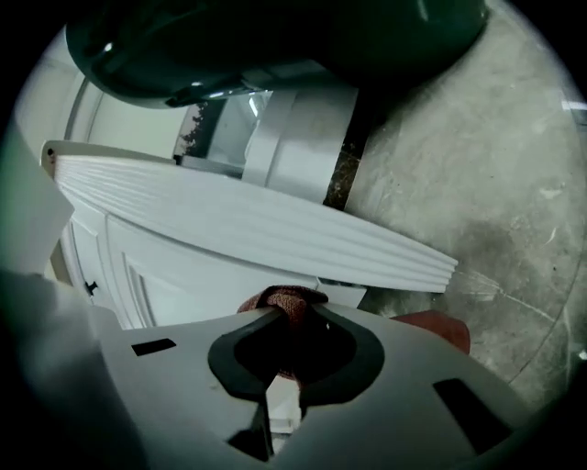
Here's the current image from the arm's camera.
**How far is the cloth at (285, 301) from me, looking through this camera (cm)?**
About 9.5 cm from the camera.

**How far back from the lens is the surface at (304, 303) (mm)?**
The camera is 96 mm from the surface at (304, 303).

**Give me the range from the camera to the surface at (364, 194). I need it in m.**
0.539 m or so.

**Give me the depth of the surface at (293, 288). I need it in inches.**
Maybe 4.1 in.

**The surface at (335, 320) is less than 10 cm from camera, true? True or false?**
True.

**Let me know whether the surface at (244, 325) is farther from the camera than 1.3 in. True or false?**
True.

